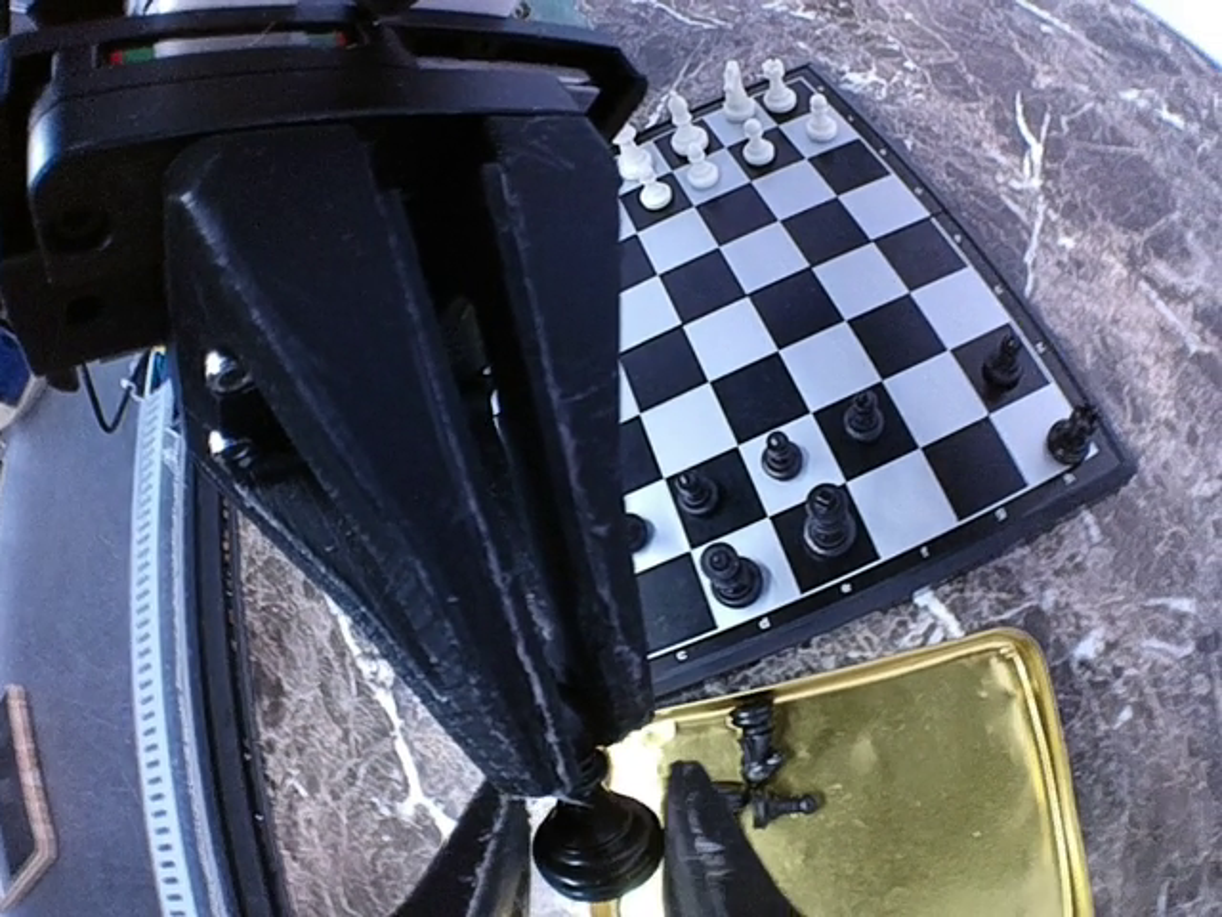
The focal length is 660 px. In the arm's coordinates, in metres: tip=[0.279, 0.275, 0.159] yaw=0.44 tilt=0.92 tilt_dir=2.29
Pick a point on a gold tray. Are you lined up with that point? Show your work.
Gold tray: pixel (930, 755)
Spot straight below the gripper: (596, 792)
Gap right in the picture ~ 0.072 m
Gap up in the picture ~ -0.006 m, after correcting for the viewing angle (in raw pixels, the point is above the landing spot)
Picture right, in the arm's axes = (cos(yaw), sin(yaw)) = (cos(0.44), sin(0.44)) = (0.905, 0.426)
Picture up, in the arm's axes = (-sin(yaw), cos(yaw)) = (-0.426, 0.905)
Move = gap right * picture right + gap up * picture up = 0.072 * (0.905, 0.426) + (-0.006) * (-0.426, 0.905) = (0.068, 0.025) m
New position = tip + move = (0.279, 0.275) + (0.068, 0.025) = (0.347, 0.300) m
Distance to move = sqrt(0.068**2 + 0.025**2) = 0.072 m
Lined up (within 0.02 m)? 0.072 >= 0.02, so no
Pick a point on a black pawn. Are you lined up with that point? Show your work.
Black pawn: pixel (736, 577)
Spot straight below the gripper: (596, 792)
Gap right in the picture ~ 0.008 m
Gap up in the picture ~ 0.061 m
Picture right, in the arm's axes = (cos(yaw), sin(yaw)) = (cos(0.44), sin(0.44)) = (0.905, 0.426)
Picture up, in the arm's axes = (-sin(yaw), cos(yaw)) = (-0.426, 0.905)
Move = gap right * picture right + gap up * picture up = 0.008 * (0.905, 0.426) + 0.061 * (-0.426, 0.905) = (-0.019, 0.059) m
New position = tip + move = (0.279, 0.275) + (-0.019, 0.059) = (0.260, 0.334) m
Distance to move = sqrt((-0.019)**2 + 0.059**2) = 0.062 m
Lined up (within 0.02 m)? 0.062 >= 0.02, so no
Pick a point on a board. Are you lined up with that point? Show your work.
Board: pixel (791, 287)
Spot straight below the gripper: (596, 792)
Gap right in the picture ~ 0.043 m
Gap up in the picture ~ 0.186 m
Picture right, in the arm's axes = (cos(yaw), sin(yaw)) = (cos(0.44), sin(0.44)) = (0.905, 0.426)
Picture up, in the arm's axes = (-sin(yaw), cos(yaw)) = (-0.426, 0.905)
Move = gap right * picture right + gap up * picture up = 0.043 * (0.905, 0.426) + 0.186 * (-0.426, 0.905) = (-0.040, 0.187) m
New position = tip + move = (0.279, 0.275) + (-0.040, 0.187) = (0.239, 0.462) m
Distance to move = sqrt((-0.040)**2 + 0.187**2) = 0.191 m
Lined up (within 0.02 m)? 0.191 >= 0.02, so no
